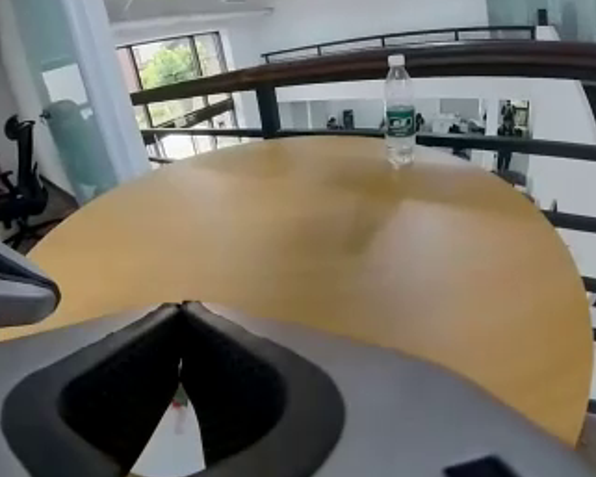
Q1. What's the distance from my viewpoint to the spot at column 403, row 338? A rough figure will do. Say it as you would aloud.
A1. Thirty-two centimetres

Q2. Please verify whether the lens is less than 900 centimetres from the spot at column 294, row 104.
A2. Yes

Q3. If I'm looking through this camera, how far away is the spot at column 435, row 179? A rough figure will do. Say it as you would aloud.
A3. Fifty-eight centimetres

Q4. Check: the spot at column 30, row 193 nearer than 68 centimetres to camera?
A4. No

